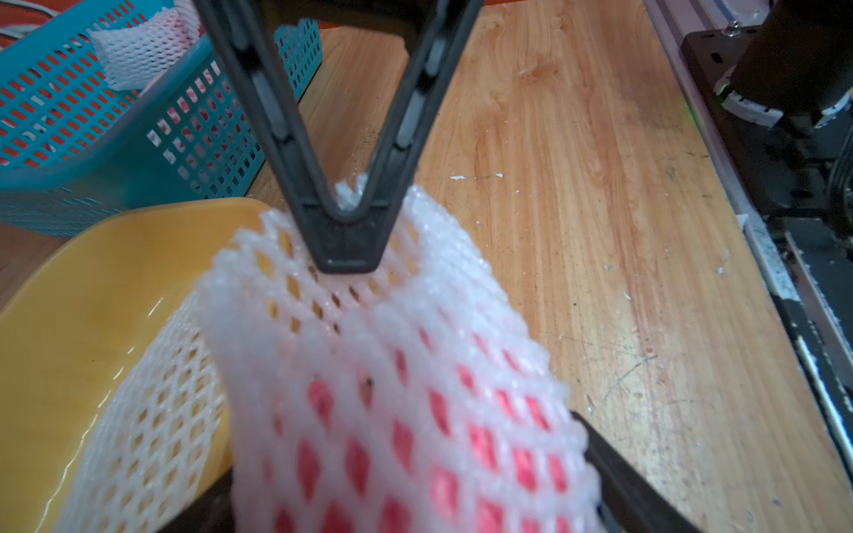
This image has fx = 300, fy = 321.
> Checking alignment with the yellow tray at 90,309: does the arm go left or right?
left
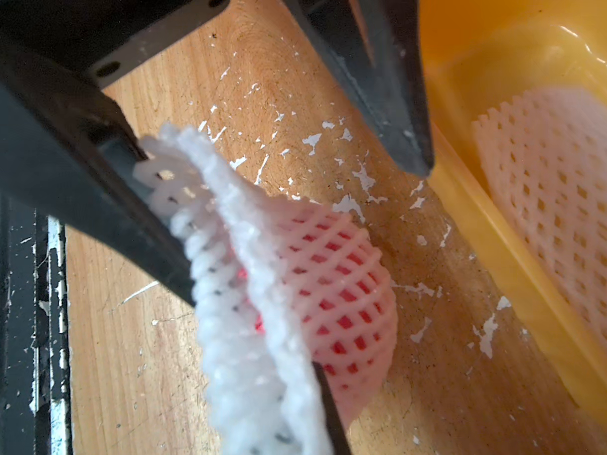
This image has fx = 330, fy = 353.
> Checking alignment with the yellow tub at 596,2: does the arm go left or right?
right
